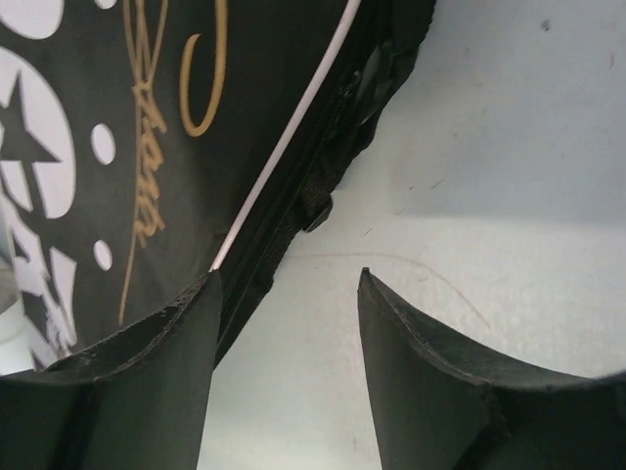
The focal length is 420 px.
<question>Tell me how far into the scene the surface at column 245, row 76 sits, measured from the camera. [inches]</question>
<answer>5.2 in</answer>
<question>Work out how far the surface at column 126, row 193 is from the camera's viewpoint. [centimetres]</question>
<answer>18.6 cm</answer>
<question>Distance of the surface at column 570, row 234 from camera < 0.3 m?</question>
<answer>Yes</answer>
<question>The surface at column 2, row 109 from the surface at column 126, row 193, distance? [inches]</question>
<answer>4.3 in</answer>
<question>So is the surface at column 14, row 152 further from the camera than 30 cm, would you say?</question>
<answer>No</answer>
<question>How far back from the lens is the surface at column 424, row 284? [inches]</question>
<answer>6.7 in</answer>
